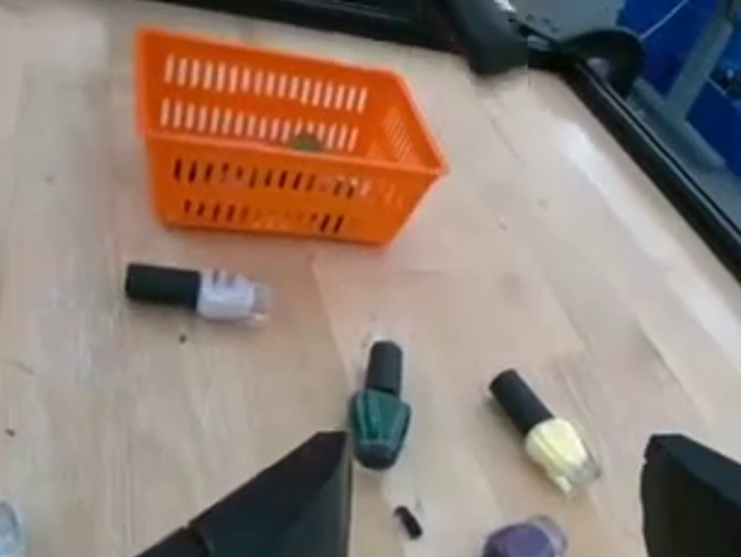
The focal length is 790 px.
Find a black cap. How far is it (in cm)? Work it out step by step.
Pixel: (165, 286)
Opposite edges: (124, 281), (199, 290)
Span in pixels = sqrt((199 - 124)**2 + (290 - 281)**2) = 76 px
Real span ~ 3.1 cm
Depth = focal length * real span / span in pixels = 790 * 3.1 / 76 = 32.2 cm
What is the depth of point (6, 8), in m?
0.502
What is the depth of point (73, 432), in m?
0.282
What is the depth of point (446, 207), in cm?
48.6
